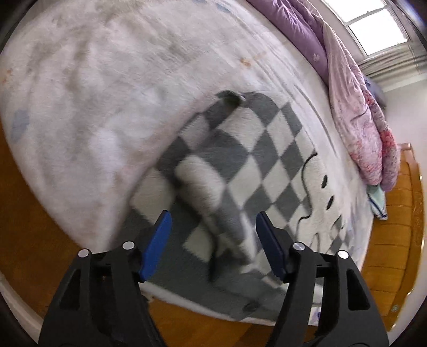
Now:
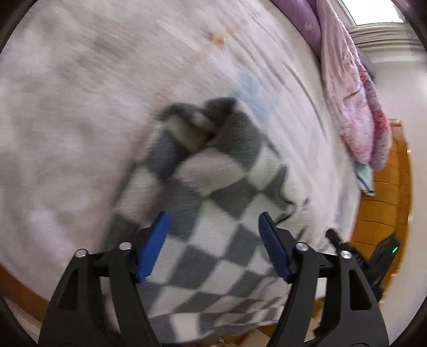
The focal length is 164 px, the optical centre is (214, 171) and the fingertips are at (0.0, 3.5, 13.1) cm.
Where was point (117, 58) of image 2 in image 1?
[185, 60]
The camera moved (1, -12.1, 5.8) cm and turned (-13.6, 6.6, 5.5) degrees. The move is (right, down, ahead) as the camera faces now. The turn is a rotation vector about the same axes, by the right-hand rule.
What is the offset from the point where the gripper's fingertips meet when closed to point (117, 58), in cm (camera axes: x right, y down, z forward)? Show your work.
In image 1: (185, 60)
Lens distortion: significant, but it mostly cancels in the depth
With the camera's turn undone = (185, 60) rotated by (13.6, -6.6, -5.5) degrees = (140, -10)
Parallax in y = -10 − 58 = -68 px
Pixels from centre = -10 − 171 = -181 px
Depth = (focal length × move down − pixels from centre × move ahead) ÷ parallax = (164 × (-12.1) − (-181) × 5.8) ÷ (-68) = (-1984.4 − (-1049.8)) ÷ (-68) = -934.6 ÷ (-68) = 13.7 cm
Right of the camera ≈ -11.9 cm
Down from the camera ≈ -13.9 cm
From the fingertips = (right, down, depth) − fingertips = (-11.9, -13.9, 13.7) − (0.0, 3.5, 13.1) = (-11.9, -17.4, 0.6) cm
If I closed now, would that point be between the fingertips? no
